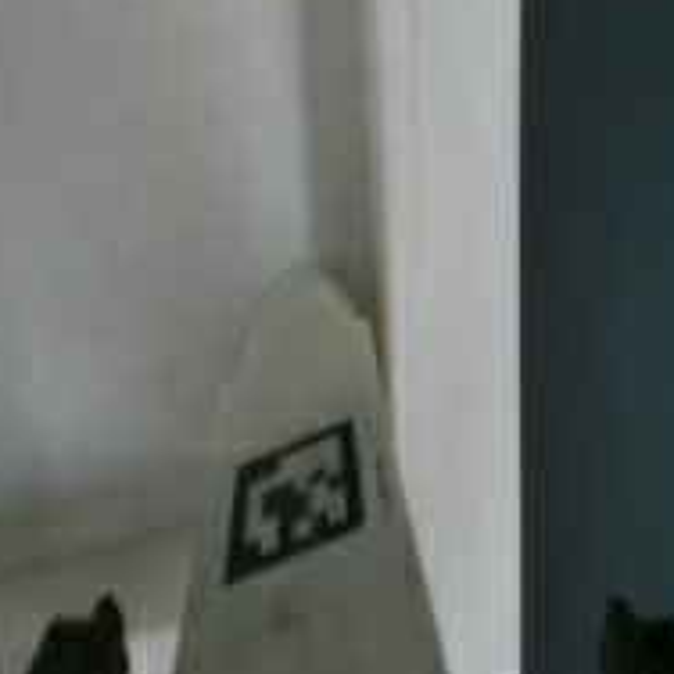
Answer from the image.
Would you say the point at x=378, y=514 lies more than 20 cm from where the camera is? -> No
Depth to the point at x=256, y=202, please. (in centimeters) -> About 13.9 cm.
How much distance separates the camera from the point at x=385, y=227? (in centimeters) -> Somewhere near 11.8 cm.
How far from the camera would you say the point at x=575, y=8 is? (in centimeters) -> That's 13.9 cm.
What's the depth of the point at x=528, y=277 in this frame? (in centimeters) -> The depth is 15.1 cm.
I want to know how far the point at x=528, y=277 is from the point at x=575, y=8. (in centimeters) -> Roughly 3.8 cm.
